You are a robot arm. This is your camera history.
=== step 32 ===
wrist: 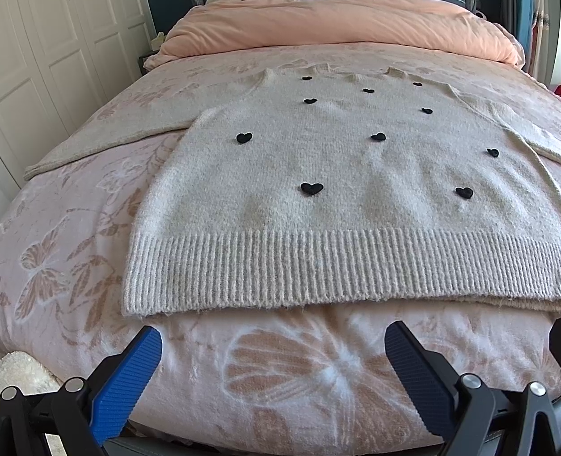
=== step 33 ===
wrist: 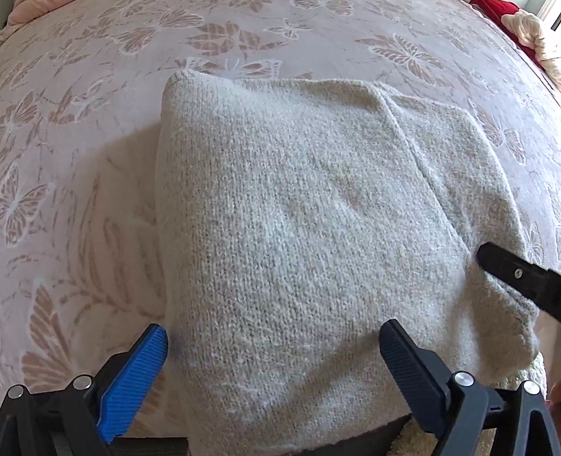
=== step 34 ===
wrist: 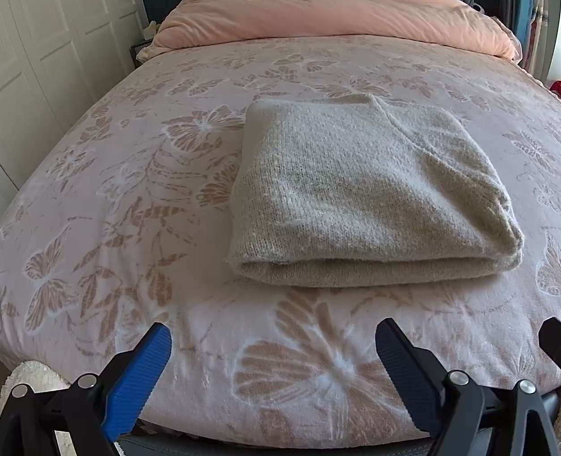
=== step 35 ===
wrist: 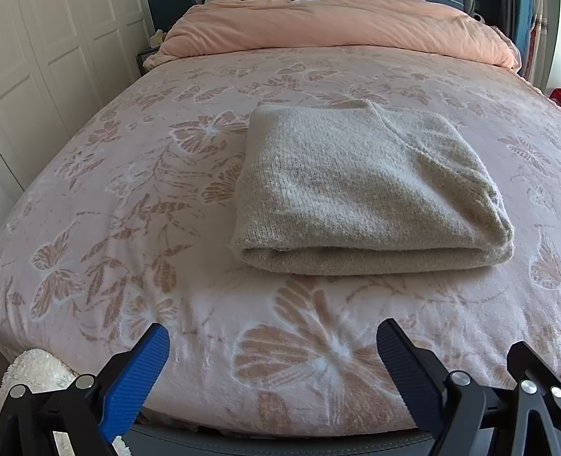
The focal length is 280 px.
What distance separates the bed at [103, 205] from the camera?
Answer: Its depth is about 30.4 cm.
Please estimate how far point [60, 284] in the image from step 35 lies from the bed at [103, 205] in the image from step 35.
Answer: Roughly 12.0 cm.
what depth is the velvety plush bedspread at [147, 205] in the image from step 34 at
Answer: Around 28.1 cm.
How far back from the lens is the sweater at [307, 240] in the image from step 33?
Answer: About 12.3 cm.
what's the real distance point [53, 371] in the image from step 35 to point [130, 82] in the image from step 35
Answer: Close to 190.5 cm.
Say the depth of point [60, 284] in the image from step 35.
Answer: It's about 22.5 cm away.
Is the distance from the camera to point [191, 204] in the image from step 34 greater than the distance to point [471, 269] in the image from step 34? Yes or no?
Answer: yes
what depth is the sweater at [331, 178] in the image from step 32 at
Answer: 25.1 cm or so.
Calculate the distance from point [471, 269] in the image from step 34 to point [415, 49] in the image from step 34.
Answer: It comes to 89.8 cm.
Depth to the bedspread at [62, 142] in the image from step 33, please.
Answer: The camera is 21.6 cm from the bedspread at [62, 142] in the image from step 33.
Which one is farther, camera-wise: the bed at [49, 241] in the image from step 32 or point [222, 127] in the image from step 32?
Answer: point [222, 127] in the image from step 32
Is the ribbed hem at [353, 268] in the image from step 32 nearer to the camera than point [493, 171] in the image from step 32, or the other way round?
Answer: the ribbed hem at [353, 268] in the image from step 32
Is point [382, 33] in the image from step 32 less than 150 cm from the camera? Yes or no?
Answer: yes
